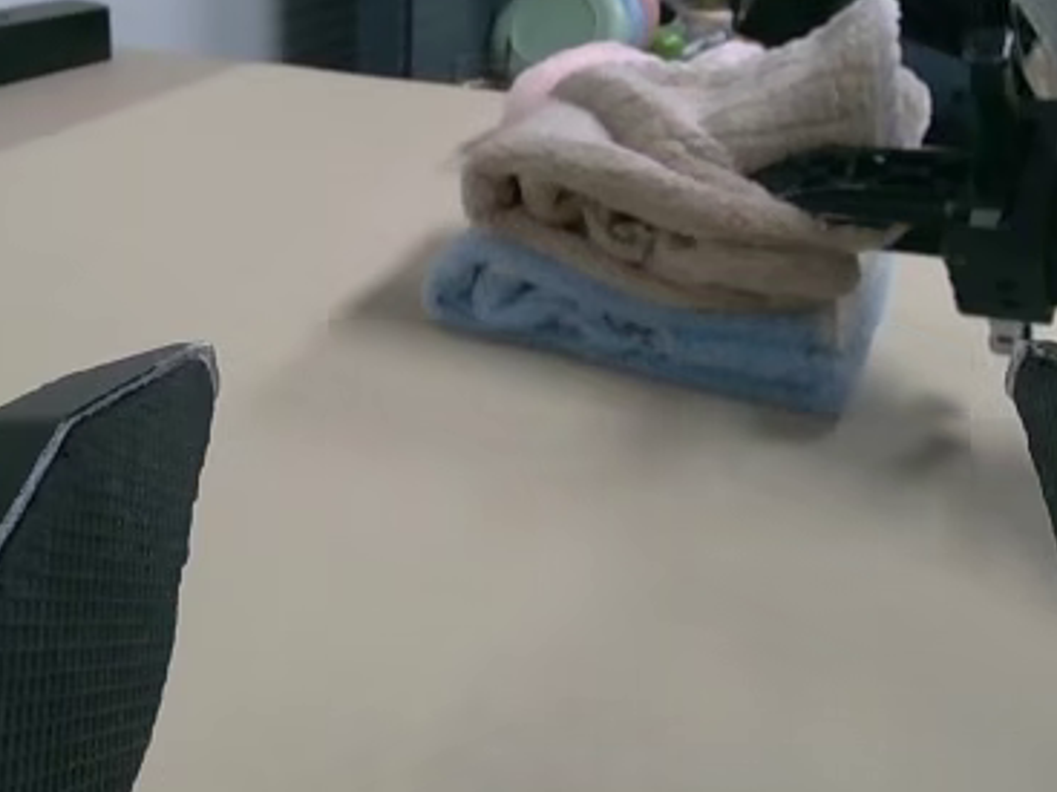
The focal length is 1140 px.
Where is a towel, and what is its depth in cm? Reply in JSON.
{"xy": [493, 286], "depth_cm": 40.4}
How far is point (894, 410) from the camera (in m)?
0.37
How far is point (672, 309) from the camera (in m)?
0.39
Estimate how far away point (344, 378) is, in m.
0.37
